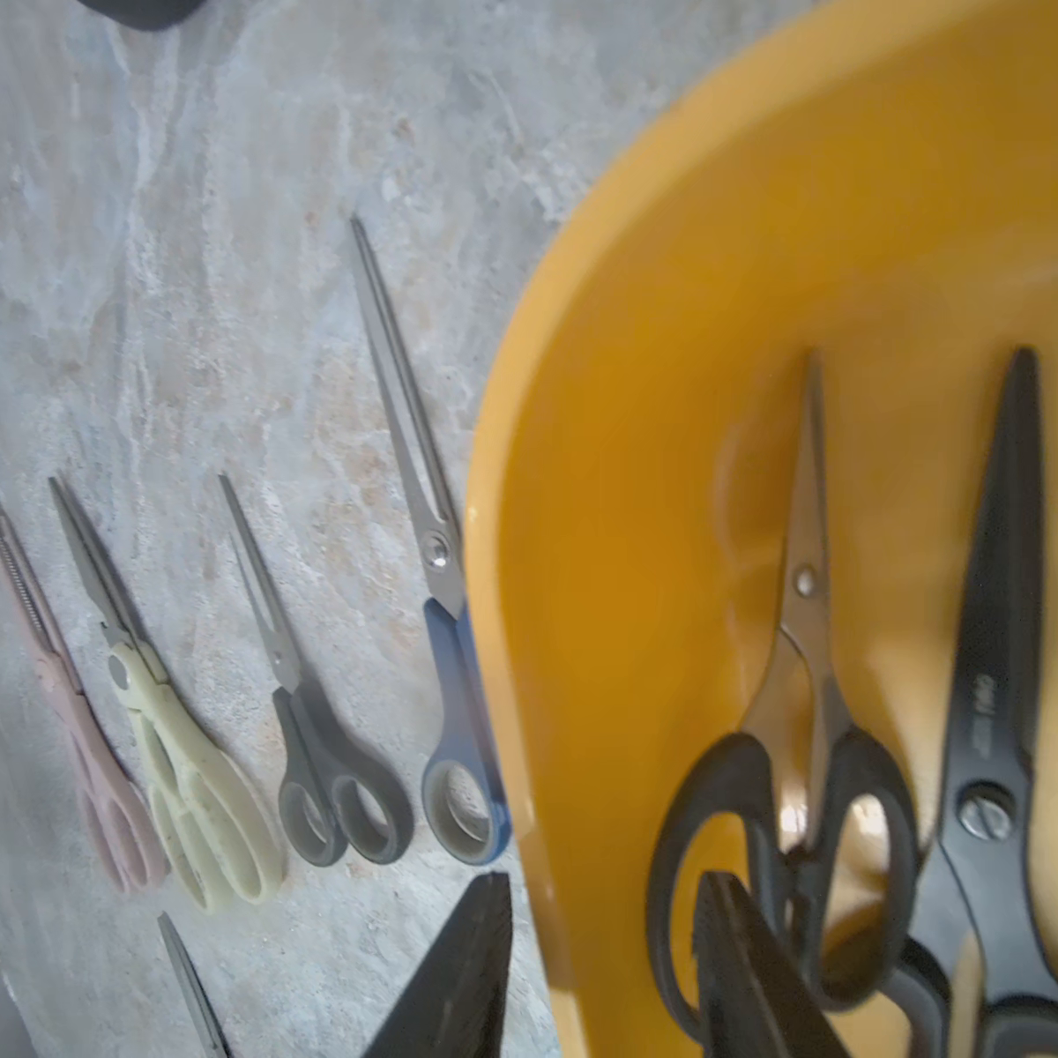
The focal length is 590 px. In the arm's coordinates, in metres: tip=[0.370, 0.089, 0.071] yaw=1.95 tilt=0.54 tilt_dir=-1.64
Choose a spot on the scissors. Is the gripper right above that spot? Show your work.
Scissors: pixel (990, 642)
Spot straight below the gripper: (614, 883)
Error right in the image ≈ 0.051 m
Error up in the image ≈ 0.030 m
Image right, in the arm's axes = (cos(yaw), sin(yaw)) = (cos(1.95), sin(1.95)) = (-0.370, 0.929)
Image up, in the arm's axes = (-sin(yaw), cos(yaw)) = (-0.929, -0.370)
Move = error right * image right + error up * image up = 0.051 * (-0.370, 0.929) + 0.030 * (-0.929, -0.370) = (-0.047, 0.036) m
Target = tip + move = (0.370, 0.089) + (-0.047, 0.036) = (0.323, 0.125) m
Length of the move = sqrt((-0.047)^2 + 0.036^2) = 0.059 m
Lined up (within 0.02 m)? 0.059 >= 0.02, so no
